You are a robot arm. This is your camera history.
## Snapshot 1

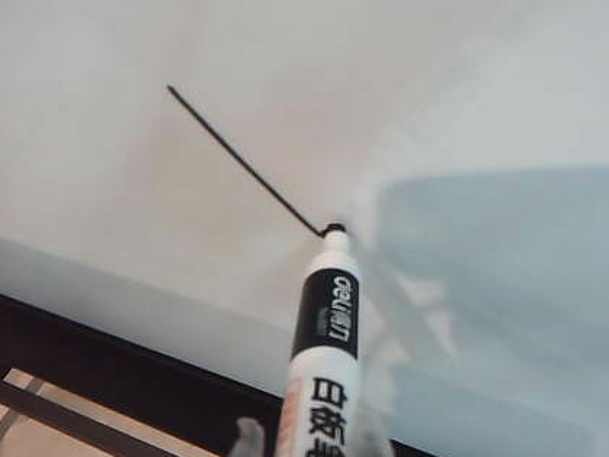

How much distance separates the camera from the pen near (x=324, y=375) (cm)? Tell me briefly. The camera is 11.4 cm from the pen near (x=324, y=375).
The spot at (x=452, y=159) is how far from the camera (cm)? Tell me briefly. It's about 14.5 cm away.
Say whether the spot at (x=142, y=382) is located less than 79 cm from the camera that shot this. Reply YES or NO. YES
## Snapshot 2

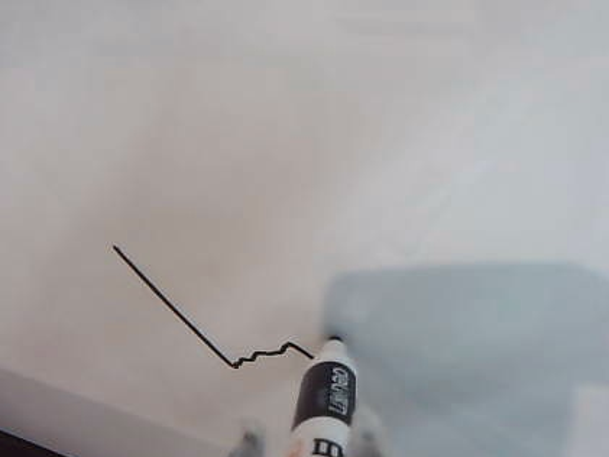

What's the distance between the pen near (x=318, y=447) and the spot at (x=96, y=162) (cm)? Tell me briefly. It comes to 12.7 cm.
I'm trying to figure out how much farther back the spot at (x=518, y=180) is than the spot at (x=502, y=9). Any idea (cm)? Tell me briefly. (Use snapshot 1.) It's 3.0 cm farther away.
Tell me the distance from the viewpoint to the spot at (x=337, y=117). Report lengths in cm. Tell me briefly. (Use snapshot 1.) Around 15.2 cm.
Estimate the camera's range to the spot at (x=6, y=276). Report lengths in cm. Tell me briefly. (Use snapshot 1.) Approximately 41.7 cm.
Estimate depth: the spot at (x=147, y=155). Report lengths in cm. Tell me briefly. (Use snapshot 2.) Estimated at 18.1 cm.
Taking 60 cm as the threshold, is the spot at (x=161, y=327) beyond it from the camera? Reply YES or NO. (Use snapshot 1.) NO
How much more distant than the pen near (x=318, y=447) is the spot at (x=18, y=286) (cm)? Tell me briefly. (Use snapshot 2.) About 18.1 cm further away.
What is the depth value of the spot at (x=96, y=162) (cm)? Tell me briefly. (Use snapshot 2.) Looks like 19.4 cm.
